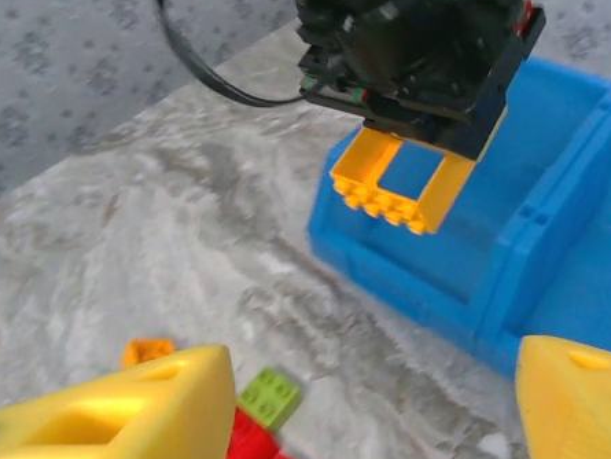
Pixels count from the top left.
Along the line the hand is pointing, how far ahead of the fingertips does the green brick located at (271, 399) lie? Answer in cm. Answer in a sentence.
Along the tool axis, the green brick located at (271, 399) sits beyond the tool tip by 19.0 centimetres.
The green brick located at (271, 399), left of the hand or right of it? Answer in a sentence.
To line up with the green brick located at (271, 399), the gripper must shift left.
